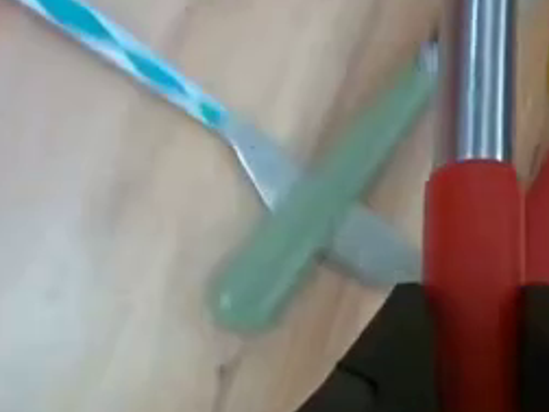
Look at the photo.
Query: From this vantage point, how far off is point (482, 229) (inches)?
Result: 4.0 in
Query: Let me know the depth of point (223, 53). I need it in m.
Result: 0.224 m
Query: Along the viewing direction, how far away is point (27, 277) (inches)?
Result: 8.2 in
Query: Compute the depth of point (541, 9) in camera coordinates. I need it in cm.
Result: 23.2 cm
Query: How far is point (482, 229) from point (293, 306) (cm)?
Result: 11.3 cm
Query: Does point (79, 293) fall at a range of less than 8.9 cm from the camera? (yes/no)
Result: no
